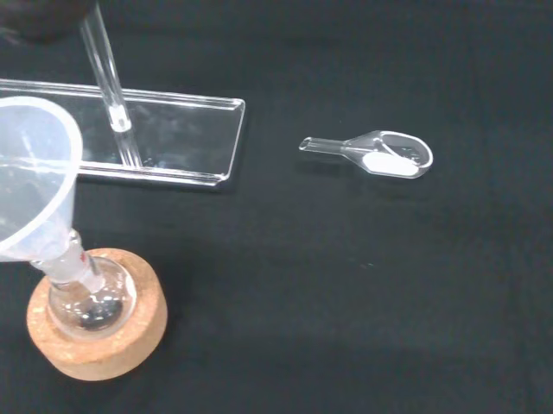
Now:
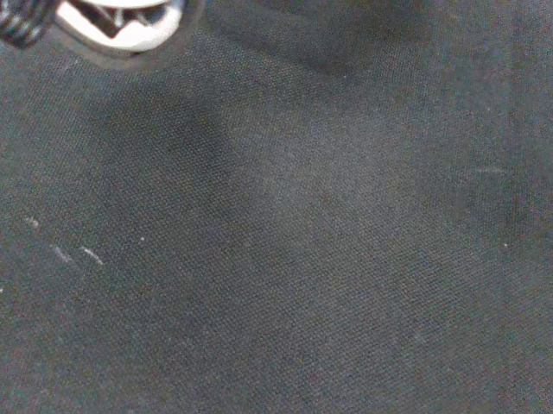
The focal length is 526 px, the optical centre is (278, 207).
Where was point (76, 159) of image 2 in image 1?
[358, 240]
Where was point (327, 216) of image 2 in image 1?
[440, 245]
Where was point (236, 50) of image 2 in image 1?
[394, 199]
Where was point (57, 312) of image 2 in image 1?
[369, 281]
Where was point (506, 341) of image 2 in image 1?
[511, 273]
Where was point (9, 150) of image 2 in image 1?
[338, 240]
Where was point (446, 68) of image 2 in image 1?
[468, 191]
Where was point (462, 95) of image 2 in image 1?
[476, 199]
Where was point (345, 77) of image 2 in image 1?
[433, 201]
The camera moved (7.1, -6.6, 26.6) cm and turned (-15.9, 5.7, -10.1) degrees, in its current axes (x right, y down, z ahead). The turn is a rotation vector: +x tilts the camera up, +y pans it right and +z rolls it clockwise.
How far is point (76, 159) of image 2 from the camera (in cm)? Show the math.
Same point in image 1: (358, 240)
Lens distortion: small
Corrected for the turn = (358, 240) rotated by (15.9, -5.7, 10.1) degrees = (312, 102)
Shift in x = 312 − 76 = 236 px
Pixels from centre = 312 − 278 = 34 px
Depth = (focal length × move right − pixels from centre × move ahead) / shift = (526 × 7.1 − 34 × 26.6) / 236 = (3734.6 − 904.4) / 236 = 2830.2 / 236 = 12.0 cm
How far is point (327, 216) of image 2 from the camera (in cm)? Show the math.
Same point in image 1: (440, 245)
Lens distortion: small
Corrected for the turn = (440, 245) rotated by (15.9, -5.7, 10.1) degrees = (390, 122)
Shift in y = 122 − 216 = -94 px
Pixels from centre = 122 − 207 = -85 px
Depth = (focal length × move down − pixels from centre × move ahead) / shift = (526 × (-6.6) − (-85) × 26.6) / (-94) = (-3471.6 − (-2261)) / (-94) = -1210.6 / (-94) = 12.9 cm
